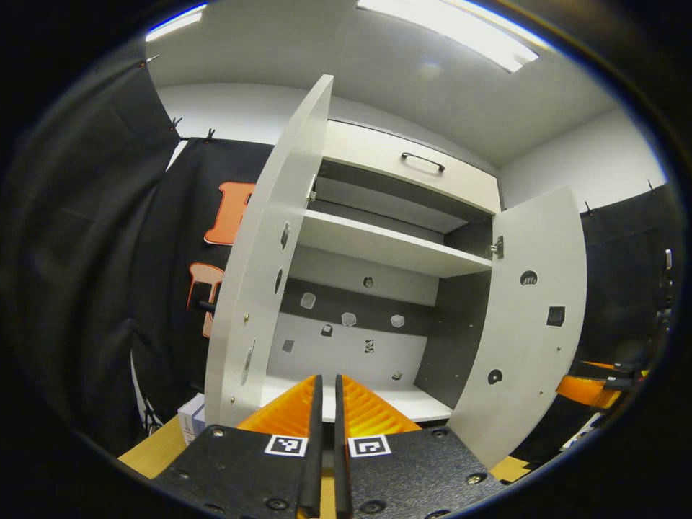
Camera-to-spot at x=443, y=189 range?
48.7 centimeters
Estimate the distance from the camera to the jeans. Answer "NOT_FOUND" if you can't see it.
NOT_FOUND
Relative to the camera, is the drawer nearer than the spot at x=435, y=372? Answer "NOT_FOUND" if you can't see it.
Yes
Given 100 centimeters, is the spot at x=317, y=261 nearer the camera than that?
Yes
